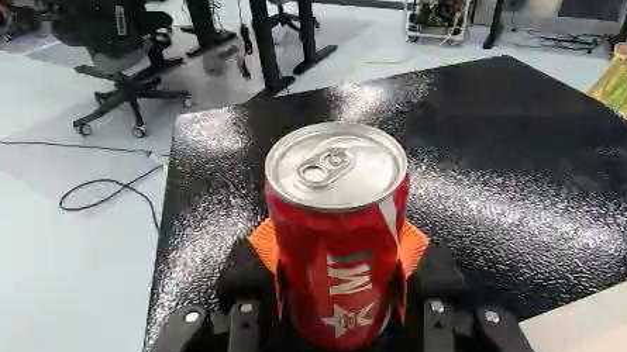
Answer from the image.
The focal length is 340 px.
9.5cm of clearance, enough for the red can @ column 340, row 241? yes
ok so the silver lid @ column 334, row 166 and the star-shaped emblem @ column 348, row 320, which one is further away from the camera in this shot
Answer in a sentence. From the camera's viewpoint, the farther of the silver lid @ column 334, row 166 and the star-shaped emblem @ column 348, row 320 is the star-shaped emblem.
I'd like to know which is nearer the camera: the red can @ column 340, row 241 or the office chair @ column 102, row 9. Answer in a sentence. Of the red can @ column 340, row 241 and the office chair @ column 102, row 9, the lower depth value goes to the red can.
